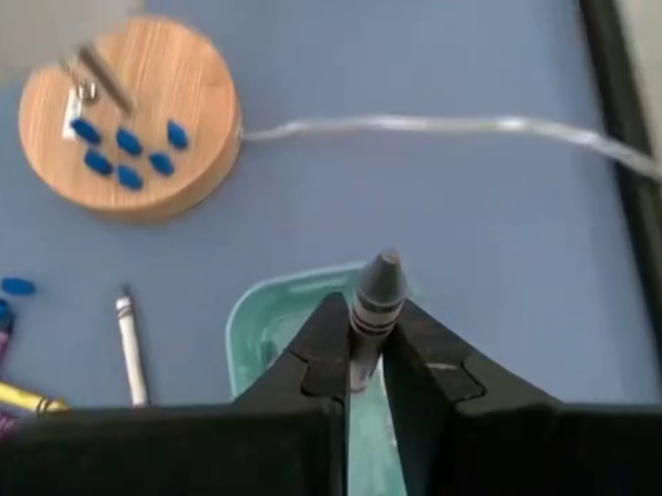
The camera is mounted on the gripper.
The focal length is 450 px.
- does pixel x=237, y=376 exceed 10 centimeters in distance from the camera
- Yes.
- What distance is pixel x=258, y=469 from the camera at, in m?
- 0.037 meters.
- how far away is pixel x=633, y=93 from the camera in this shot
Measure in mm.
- 326 millimeters.
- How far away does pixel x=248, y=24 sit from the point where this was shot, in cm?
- 34.3 centimeters.
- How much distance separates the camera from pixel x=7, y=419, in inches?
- 10.5 inches.
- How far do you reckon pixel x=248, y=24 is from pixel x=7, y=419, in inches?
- 12.4 inches.
